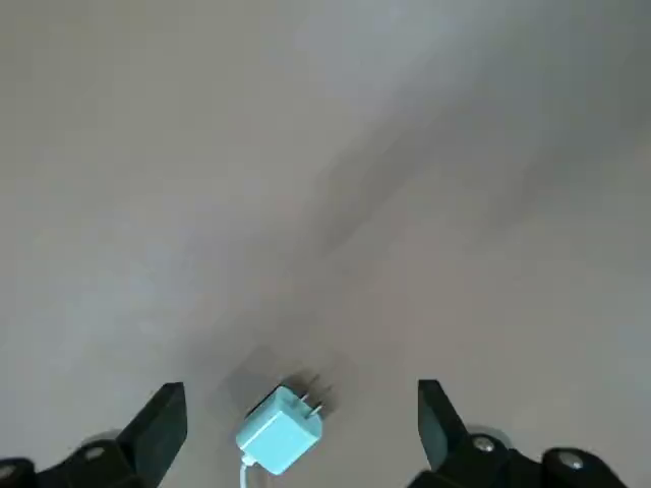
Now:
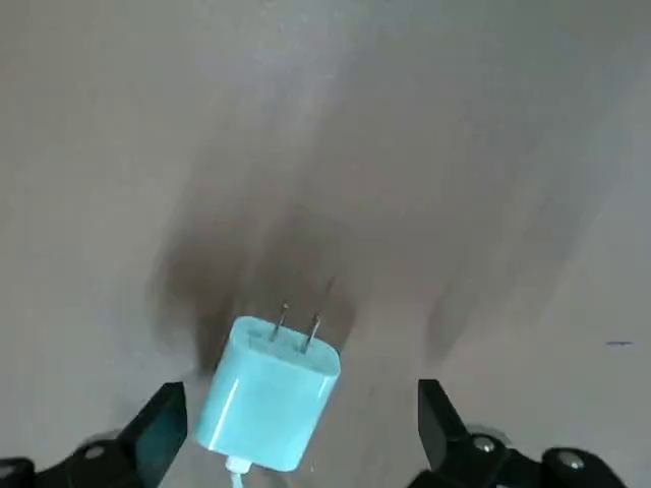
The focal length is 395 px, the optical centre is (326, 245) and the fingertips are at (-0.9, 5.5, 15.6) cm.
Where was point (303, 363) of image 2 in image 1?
[303, 425]
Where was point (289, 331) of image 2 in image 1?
[301, 403]
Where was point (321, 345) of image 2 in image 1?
[315, 416]
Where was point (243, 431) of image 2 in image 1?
[260, 445]
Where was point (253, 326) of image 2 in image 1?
[286, 396]
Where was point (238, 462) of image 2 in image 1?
[248, 459]
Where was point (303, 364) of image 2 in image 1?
[303, 426]
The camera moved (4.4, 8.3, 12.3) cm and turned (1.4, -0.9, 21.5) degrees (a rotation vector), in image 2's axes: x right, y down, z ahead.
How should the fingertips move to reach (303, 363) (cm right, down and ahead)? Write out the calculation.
In image 1: (303, 425)
Lens distortion: small
Corrected for the turn = (303, 425) rotated by (-1.4, 0.9, -21.5) degrees = (379, 431)
Parallax in x = 379 - 303 = 76 px
Pixels from centre = 379 - 326 = 53 px
Depth = (focal length × move right - pixels from centre × move ahead) / parallax = (395 × 4.4 - 53 × 12.3) / 76 = (1738 - 651.9) / 76 = 1086.1 / 76 = 14.3 cm
Right of the camera = (x - centre x) × depth / focal length = (303 - 326) × 14.3 / 395 = -0.8 cm
Down from the camera = (y - centre y) × depth / focal length = (363 - 245) × 14.3 / 395 = 4.3 cm
From the fingertips = (right, down, depth) - fingertips = (-0.8, 4.3, 14.3) - (-0.9, 5.5, 15.6) = (0.1, -1.2, -1.3) cm
Would the fingertips close on that exact spot? maybe
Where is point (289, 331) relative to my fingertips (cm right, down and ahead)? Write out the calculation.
In image 1: (301, 403)
Lens distortion: small
Corrected for the turn = (301, 403) rotated by (-1.4, 0.9, -21.5) degrees = (369, 411)
Parallax in x = 369 - 289 = 80 px
Pixels from centre = 369 - 326 = 43 px
Depth = (focal length × move right - pixels from centre × move ahead) / parallax = (395 × 4.4 - 43 × 12.3) / 80 = (1738 - 528.9) / 80 = 1209.1 / 80 = 15.1 cm
Right of the camera = (x - centre x) × depth / focal length = (289 - 326) × 15.1 / 395 = -1.4 cm
Down from the camera = (y - centre y) × depth / focal length = (331 - 245) × 15.1 / 395 = 3.3 cm
From the fingertips = (right, down, depth) - fingertips = (-1.4, 3.3, 15.1) - (-0.9, 5.5, 15.6) = (-0.5, -2.2, -0.5) cm
Would the fingertips close on that exact spot? no
